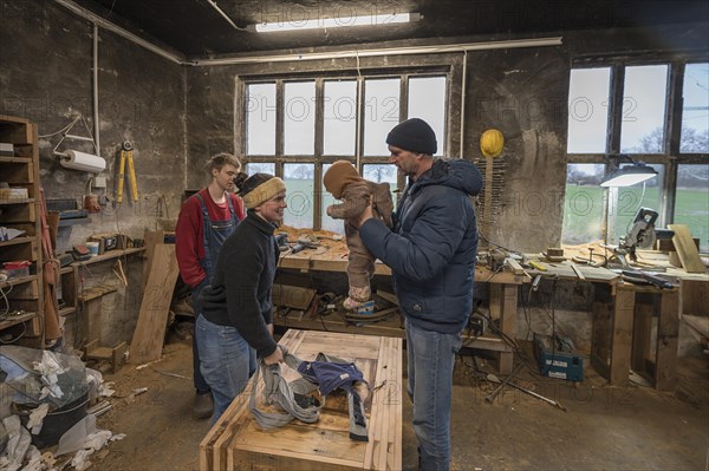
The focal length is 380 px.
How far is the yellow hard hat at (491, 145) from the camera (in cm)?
378.5
